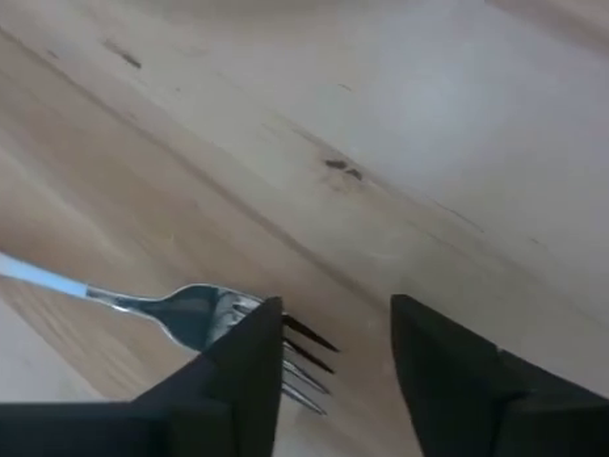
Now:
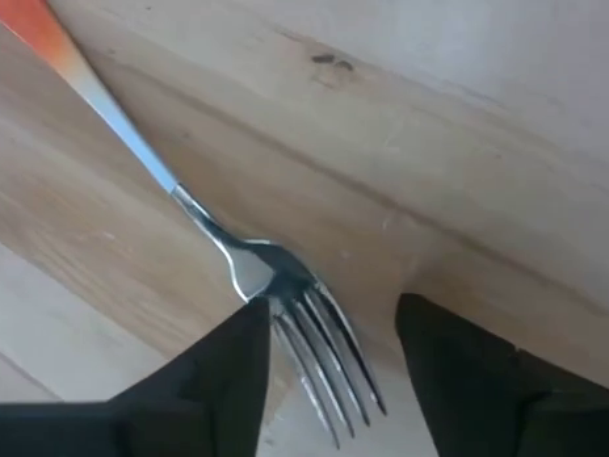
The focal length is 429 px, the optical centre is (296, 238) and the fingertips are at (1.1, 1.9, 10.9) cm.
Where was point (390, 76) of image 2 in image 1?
[394, 192]
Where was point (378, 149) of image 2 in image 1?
[375, 255]
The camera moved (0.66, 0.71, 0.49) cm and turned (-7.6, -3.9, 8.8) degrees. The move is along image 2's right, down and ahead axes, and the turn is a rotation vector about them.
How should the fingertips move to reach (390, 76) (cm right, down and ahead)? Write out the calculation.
In image 1: (394, 192)
Lens distortion: small
Without the rotation = (394, 192) rotated by (7.6, 3.9, -8.8) degrees = (415, 115)
Disparity in y = 115 − 76 = 39 px
Pixels from centre = 115 − 238 = -123 px
Depth = (focal length × move down − pixels from centre × move ahead) ÷ disparity = (429 × 0.71 − (-123) × 0.49) ÷ 39 = (304.59 − (-60.27)) ÷ 39 = 364.86 ÷ 39 = 9.4 cm
Right of the camera = (x − centre x) × depth ÷ focal length = (390 − 296) × 9.4 ÷ 429 = 2.1 cm
Down from the camera = (y − centre y) × depth ÷ focal length = (76 − 238) × 9.4 ÷ 429 = -3.5 cm
From the fingertips = (right, down, depth) − fingertips = (2.1, -3.5, 9.4) − (1.1, 1.9, 10.9) = (1.0, -5.4, -1.5) cm
Would closing now pinch that exact spot? no
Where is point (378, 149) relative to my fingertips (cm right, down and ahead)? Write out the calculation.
In image 1: (375, 255)
Lens distortion: small
Without the rotation = (375, 255) rotated by (7.6, 3.9, -8.8) degrees = (403, 183)
Disparity in y = 183 − 149 = 34 px
Pixels from centre = 183 − 238 = -55 px
Depth = (focal length × move down − pixels from centre × move ahead) ÷ disparity = (429 × 0.71 − (-55) × 0.49) ÷ 34 = (304.59 − (-26.95)) ÷ 34 = 331.54 ÷ 34 = 9.8 cm
Right of the camera = (x − centre x) × depth ÷ focal length = (378 − 296) × 9.8 ÷ 429 = 1.9 cm
Down from the camera = (y − centre y) × depth ÷ focal length = (149 − 238) × 9.8 ÷ 429 = -2.0 cm
From the fingertips = (right, down, depth) − fingertips = (1.9, -2.0, 9.8) − (1.1, 1.9, 10.9) = (0.8, -3.9, -1.1) cm
Would closing now pinch that exact spot? no
